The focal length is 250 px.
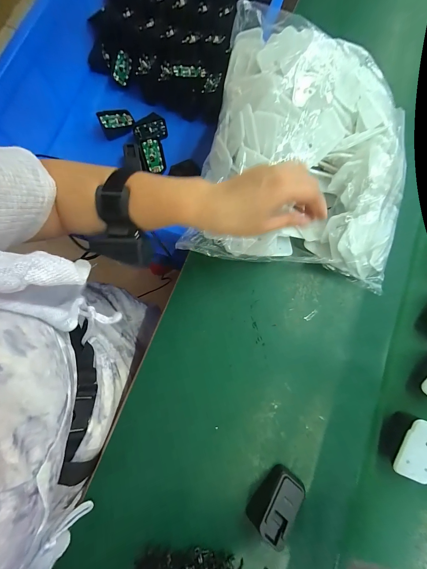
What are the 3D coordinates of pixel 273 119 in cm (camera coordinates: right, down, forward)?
(7.3, -20.1, 30.3)

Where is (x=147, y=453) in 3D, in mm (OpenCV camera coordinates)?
(-97, 250, 365)

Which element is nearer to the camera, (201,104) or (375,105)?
(375,105)

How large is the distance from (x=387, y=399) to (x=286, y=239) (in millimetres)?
247

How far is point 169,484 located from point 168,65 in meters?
0.732

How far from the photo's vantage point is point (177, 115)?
533 millimetres

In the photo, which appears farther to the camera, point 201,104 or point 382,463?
point 382,463

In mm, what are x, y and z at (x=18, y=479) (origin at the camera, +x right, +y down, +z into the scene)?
(-129, 129, 162)

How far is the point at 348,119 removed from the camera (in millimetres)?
332

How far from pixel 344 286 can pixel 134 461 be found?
15.36 inches

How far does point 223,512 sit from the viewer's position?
30.9 cm

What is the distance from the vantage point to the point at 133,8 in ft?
1.589

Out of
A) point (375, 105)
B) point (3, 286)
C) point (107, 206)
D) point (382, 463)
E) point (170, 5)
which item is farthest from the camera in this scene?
point (382, 463)

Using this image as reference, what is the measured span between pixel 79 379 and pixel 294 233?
0.330 m

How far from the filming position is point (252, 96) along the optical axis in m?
0.317

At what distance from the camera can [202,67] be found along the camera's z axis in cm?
48.3

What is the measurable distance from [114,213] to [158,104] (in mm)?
417

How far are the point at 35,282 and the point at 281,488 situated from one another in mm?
327

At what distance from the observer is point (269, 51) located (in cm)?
32.8

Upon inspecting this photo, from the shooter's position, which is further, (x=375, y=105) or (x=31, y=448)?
(x=375, y=105)

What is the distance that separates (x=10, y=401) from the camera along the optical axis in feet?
0.534

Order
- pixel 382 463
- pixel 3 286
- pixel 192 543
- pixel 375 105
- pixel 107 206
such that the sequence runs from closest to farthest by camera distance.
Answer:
pixel 3 286, pixel 107 206, pixel 192 543, pixel 375 105, pixel 382 463

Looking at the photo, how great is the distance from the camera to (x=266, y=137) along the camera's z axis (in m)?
0.307
